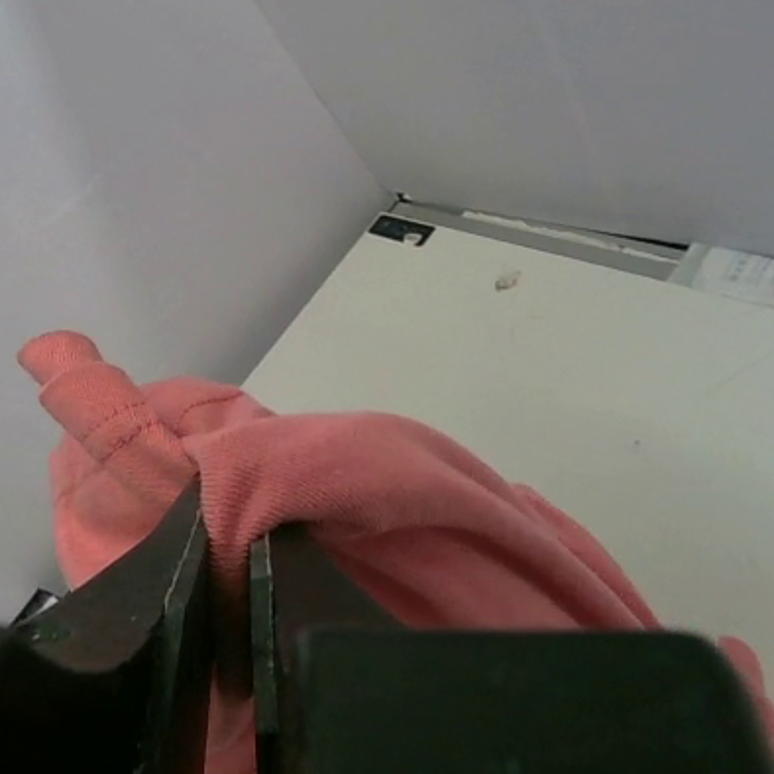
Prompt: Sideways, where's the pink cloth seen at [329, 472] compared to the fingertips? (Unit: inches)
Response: 0.6 inches to the right

